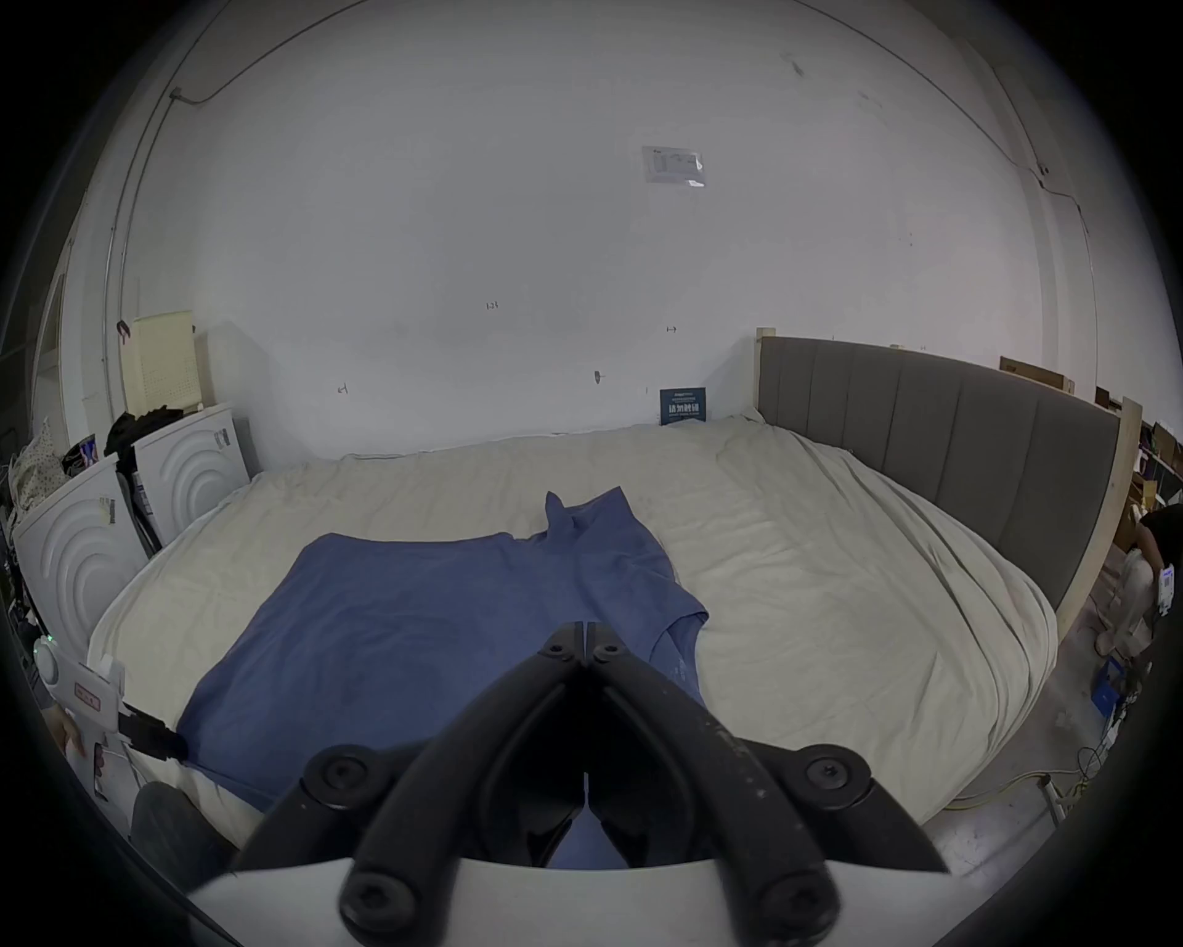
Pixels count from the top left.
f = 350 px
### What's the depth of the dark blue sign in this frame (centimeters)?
The depth is 124.2 centimetres.

